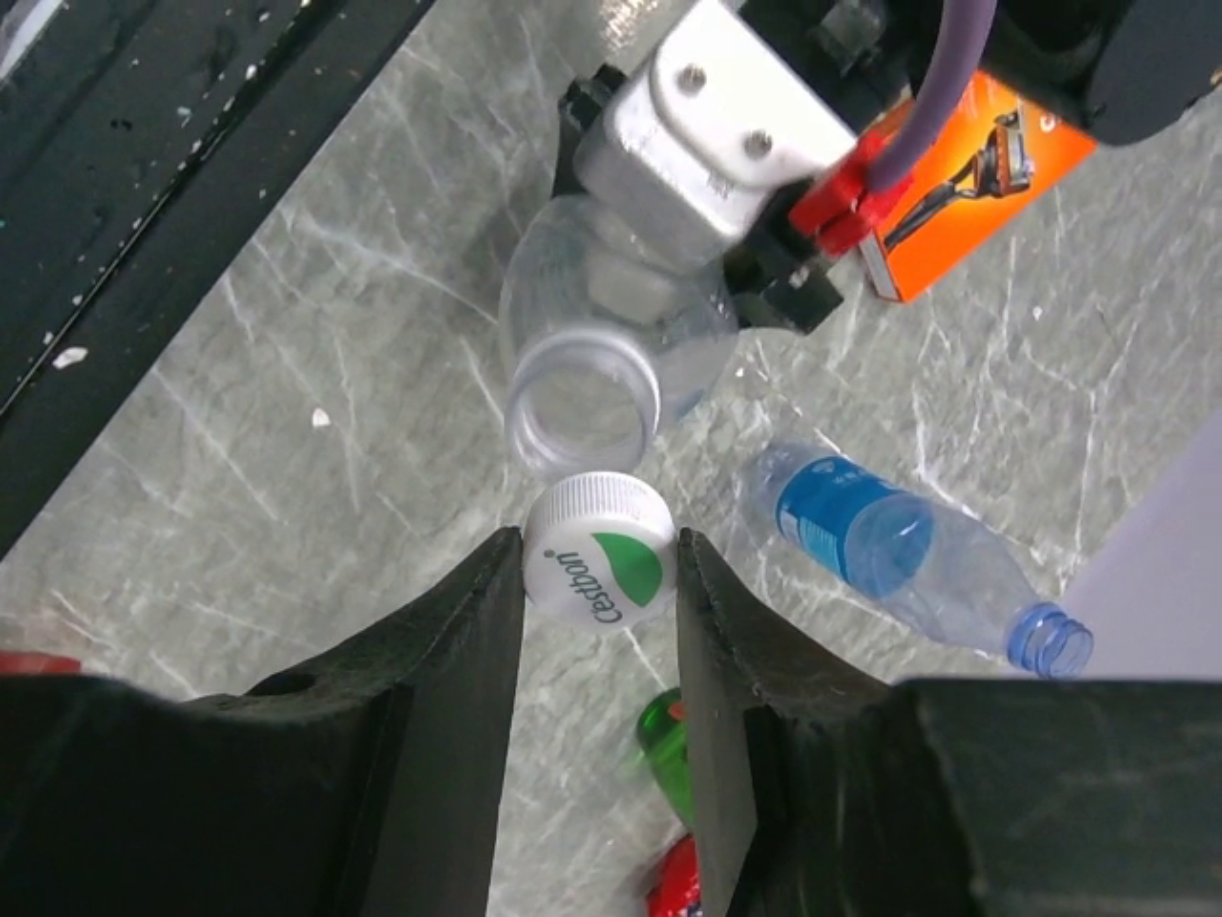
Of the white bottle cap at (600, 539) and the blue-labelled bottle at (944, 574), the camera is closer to the white bottle cap.
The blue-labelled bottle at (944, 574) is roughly 0.062 meters across.
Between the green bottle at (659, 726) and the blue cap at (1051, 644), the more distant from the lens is the green bottle.
